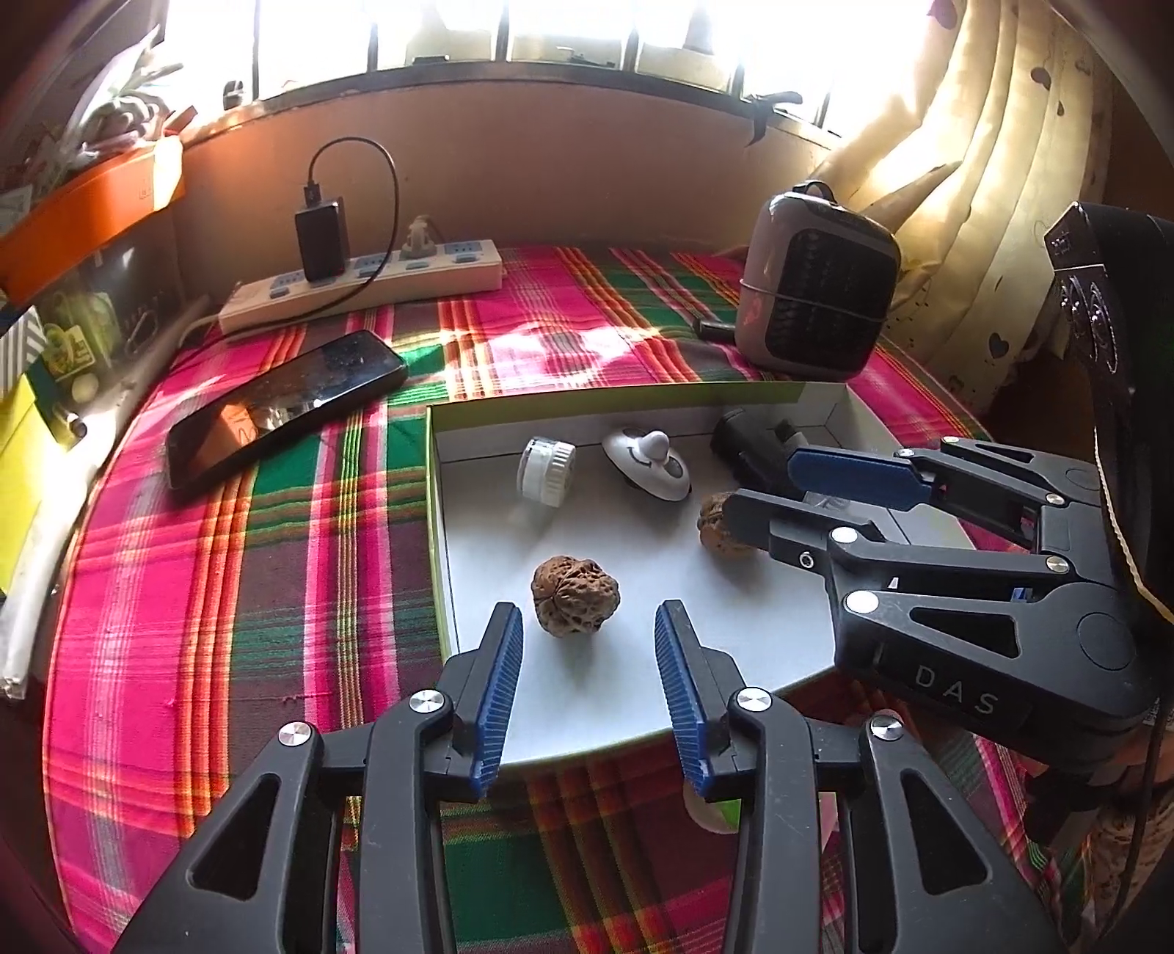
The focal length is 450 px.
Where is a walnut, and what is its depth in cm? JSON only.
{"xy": [572, 591], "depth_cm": 13.8}
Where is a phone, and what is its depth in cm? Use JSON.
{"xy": [287, 402], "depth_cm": 21.3}
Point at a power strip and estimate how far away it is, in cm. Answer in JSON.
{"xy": [458, 266], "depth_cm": 32.0}
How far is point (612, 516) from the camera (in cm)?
19.7
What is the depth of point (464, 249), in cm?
34.8
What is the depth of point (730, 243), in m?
0.50
